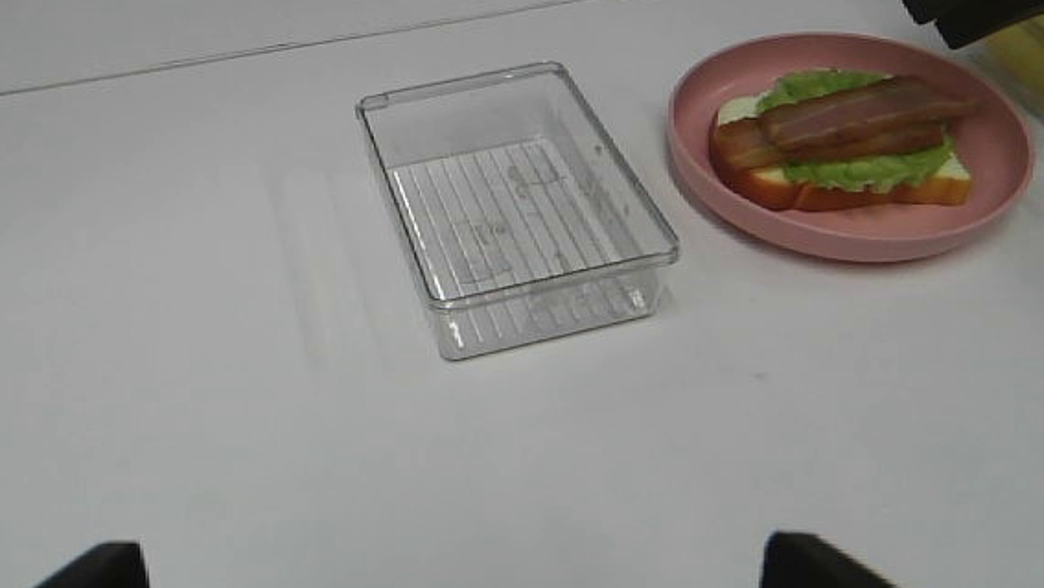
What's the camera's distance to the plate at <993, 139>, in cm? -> 55.7 cm
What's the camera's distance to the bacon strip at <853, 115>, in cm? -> 53.8 cm
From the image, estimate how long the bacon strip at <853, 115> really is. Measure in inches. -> 4.4 in
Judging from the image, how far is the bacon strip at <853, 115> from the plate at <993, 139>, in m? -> 0.095 m
